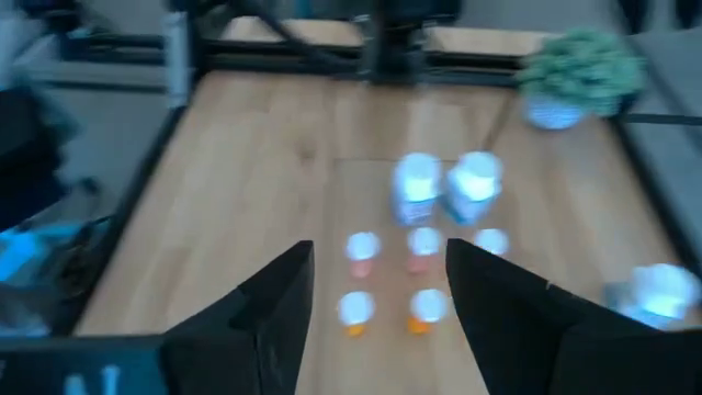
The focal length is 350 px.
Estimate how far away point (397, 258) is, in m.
0.399
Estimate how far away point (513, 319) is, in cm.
7.1
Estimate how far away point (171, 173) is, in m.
0.526
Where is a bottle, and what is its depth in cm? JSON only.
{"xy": [418, 170], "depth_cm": 37.0}
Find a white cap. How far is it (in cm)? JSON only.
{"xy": [428, 306], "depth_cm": 30.7}
